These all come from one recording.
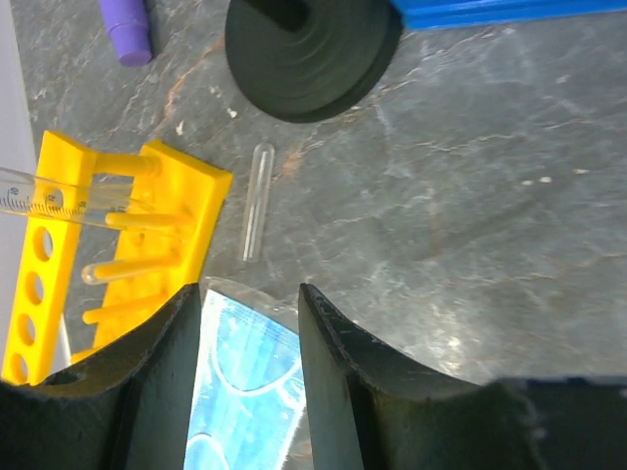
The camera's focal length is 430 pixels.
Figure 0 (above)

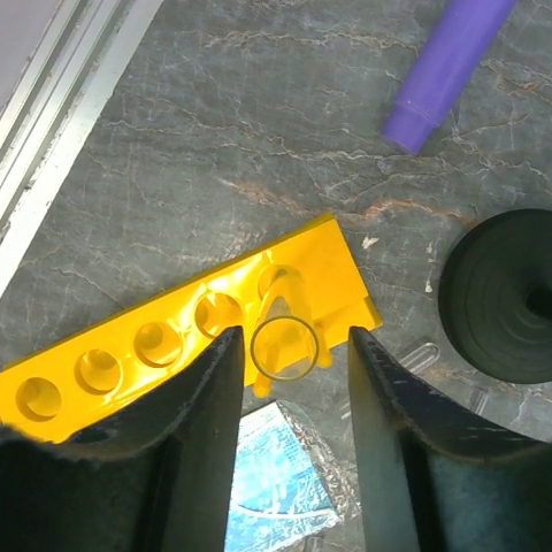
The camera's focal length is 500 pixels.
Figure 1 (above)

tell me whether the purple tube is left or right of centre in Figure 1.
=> right
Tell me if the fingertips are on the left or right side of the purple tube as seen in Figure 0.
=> right
